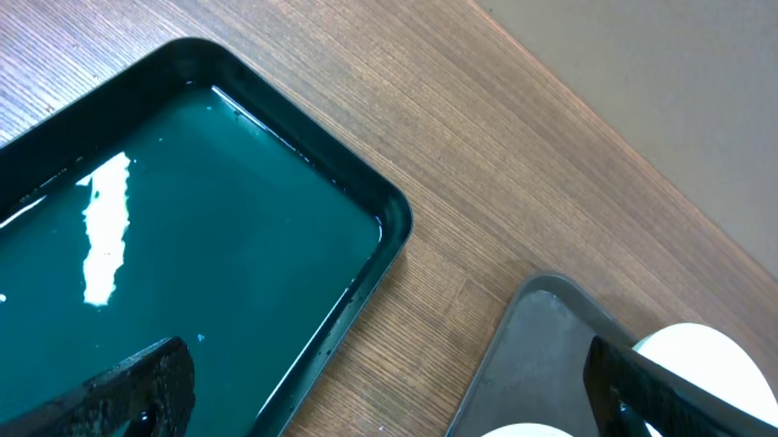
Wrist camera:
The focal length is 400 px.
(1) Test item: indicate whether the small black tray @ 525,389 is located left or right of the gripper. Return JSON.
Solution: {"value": "right"}
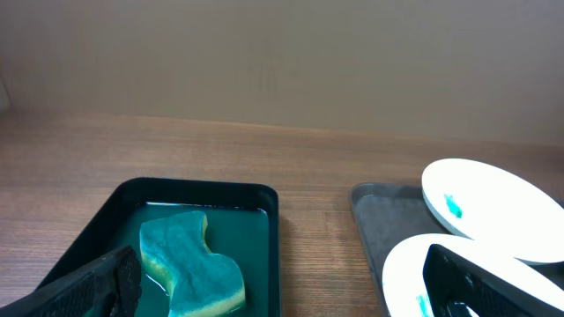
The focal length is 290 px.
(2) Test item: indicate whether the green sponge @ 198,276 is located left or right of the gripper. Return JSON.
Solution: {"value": "left"}
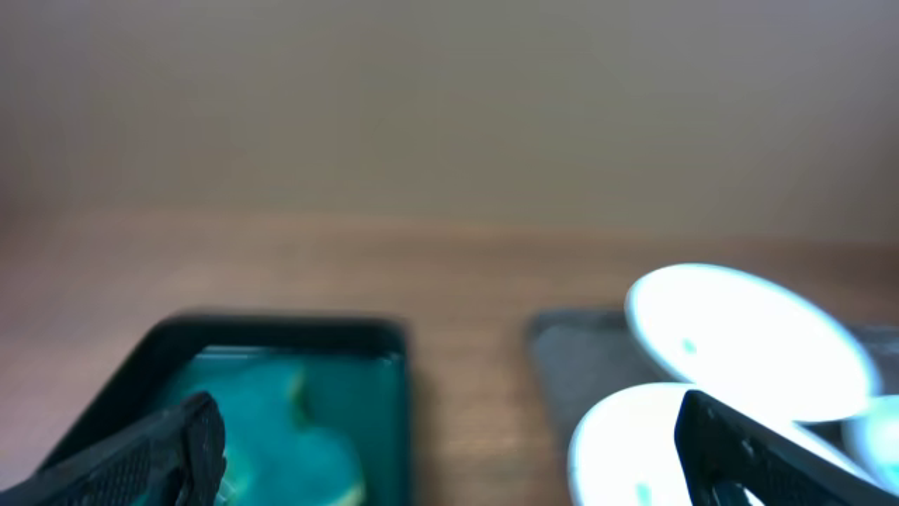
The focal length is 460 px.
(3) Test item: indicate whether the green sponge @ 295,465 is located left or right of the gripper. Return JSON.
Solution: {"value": "left"}
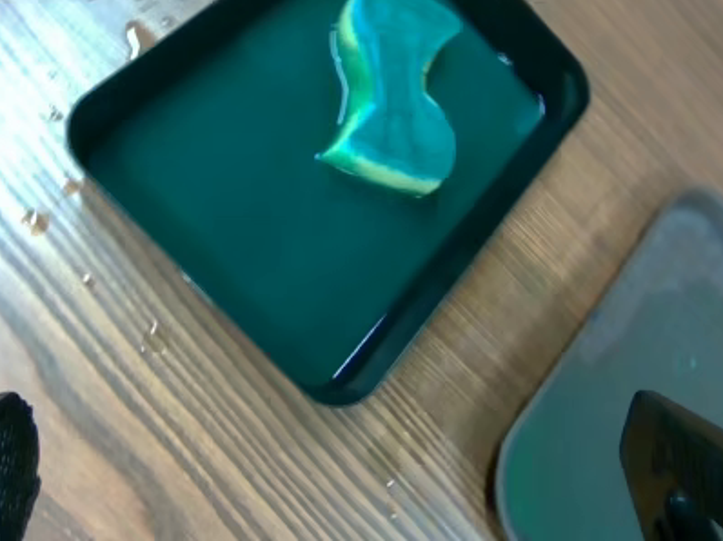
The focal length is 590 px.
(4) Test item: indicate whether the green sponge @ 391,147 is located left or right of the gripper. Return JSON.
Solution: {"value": "right"}
